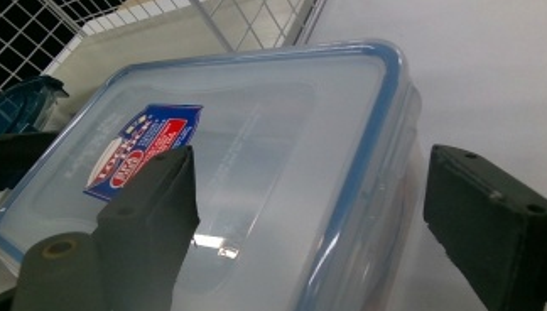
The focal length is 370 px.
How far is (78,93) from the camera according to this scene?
0.402m

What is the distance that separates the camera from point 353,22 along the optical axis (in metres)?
0.257

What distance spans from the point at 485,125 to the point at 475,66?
0.040 m

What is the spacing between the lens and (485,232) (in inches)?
2.89

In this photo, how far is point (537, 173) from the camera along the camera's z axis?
14.2 cm

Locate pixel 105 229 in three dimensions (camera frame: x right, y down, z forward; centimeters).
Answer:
(-3.2, 1.4, 7.1)

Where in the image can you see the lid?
(259,154)

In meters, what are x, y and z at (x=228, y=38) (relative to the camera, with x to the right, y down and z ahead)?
(-0.037, -0.098, 0.304)

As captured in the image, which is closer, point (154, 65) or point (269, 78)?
point (269, 78)

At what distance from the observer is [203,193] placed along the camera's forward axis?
12.6cm

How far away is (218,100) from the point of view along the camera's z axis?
0.163 metres

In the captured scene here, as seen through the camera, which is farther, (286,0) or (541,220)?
(286,0)

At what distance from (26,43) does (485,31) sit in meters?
0.548

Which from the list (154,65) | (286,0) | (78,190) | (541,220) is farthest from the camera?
(286,0)

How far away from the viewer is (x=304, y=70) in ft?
0.485

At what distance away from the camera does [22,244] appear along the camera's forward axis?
16.8 centimetres

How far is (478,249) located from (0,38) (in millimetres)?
584

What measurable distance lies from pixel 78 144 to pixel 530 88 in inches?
8.90
